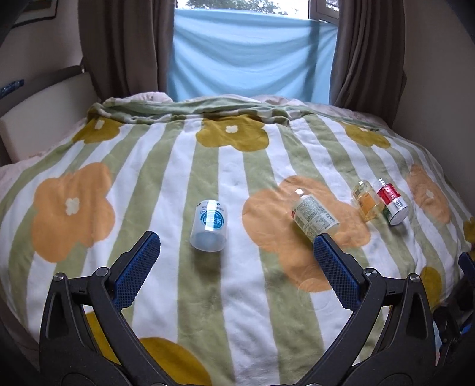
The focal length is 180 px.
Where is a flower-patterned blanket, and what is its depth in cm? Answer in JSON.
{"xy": [237, 311], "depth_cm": 21.5}
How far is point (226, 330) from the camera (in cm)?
19.2
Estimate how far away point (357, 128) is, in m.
0.628
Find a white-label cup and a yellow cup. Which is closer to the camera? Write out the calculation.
White-label cup: pixel (209, 226), depth ≈ 26.9 cm
Yellow cup: pixel (367, 201), depth ≈ 33.3 cm
Comparison: 26.9 < 33.3
Closer to the camera: white-label cup
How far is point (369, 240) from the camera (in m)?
0.297
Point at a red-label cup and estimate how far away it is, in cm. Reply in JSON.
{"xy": [391, 203], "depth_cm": 31.7}
